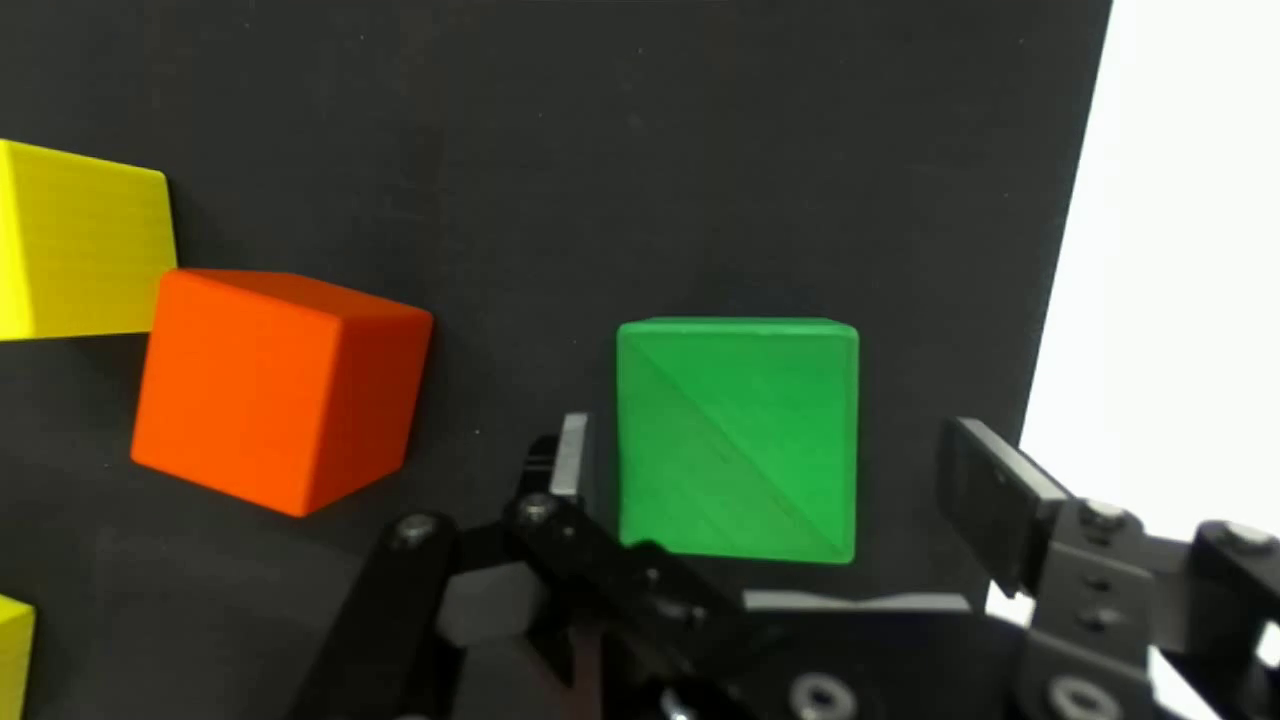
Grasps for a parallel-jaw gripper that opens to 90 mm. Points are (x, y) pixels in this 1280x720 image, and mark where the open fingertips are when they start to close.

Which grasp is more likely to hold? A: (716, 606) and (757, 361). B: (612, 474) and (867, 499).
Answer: B

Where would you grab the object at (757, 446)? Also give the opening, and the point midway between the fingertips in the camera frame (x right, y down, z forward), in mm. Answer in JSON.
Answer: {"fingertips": [[593, 415], [885, 424]], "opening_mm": 73, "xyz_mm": [24, 14, 185]}

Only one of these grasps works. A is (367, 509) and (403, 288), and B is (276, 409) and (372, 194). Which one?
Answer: A

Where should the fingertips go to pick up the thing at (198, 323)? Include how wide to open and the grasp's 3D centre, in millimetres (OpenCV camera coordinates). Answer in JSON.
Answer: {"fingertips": [[202, 263], [407, 502]], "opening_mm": 90, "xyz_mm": [-95, 5, 207]}

